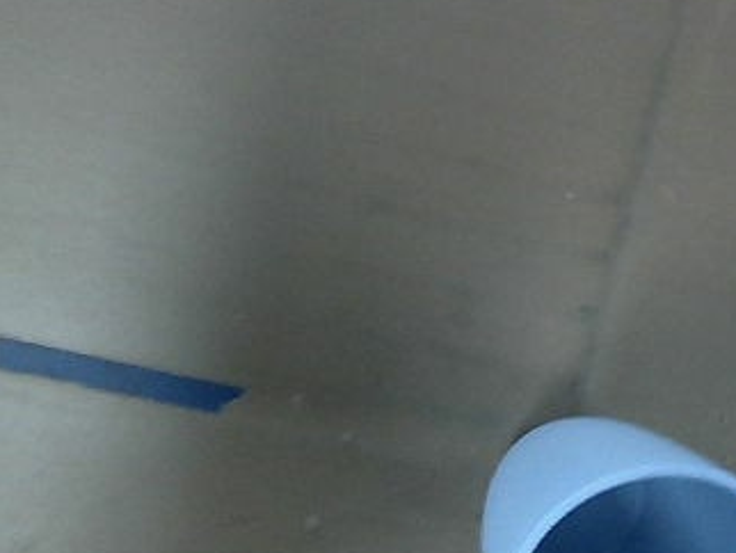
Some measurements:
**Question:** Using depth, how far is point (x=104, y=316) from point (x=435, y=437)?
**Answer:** Approx. 0.109 metres

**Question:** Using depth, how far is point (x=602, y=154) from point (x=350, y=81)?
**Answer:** Approx. 0.082 metres

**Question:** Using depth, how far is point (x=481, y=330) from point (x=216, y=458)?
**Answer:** Approx. 0.093 metres

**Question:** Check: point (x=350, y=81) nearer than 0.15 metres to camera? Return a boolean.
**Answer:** False

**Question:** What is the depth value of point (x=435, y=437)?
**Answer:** Approx. 0.341 metres

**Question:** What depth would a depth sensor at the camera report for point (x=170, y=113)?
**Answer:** Approx. 0.331 metres

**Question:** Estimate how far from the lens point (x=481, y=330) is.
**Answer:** Approx. 0.338 metres

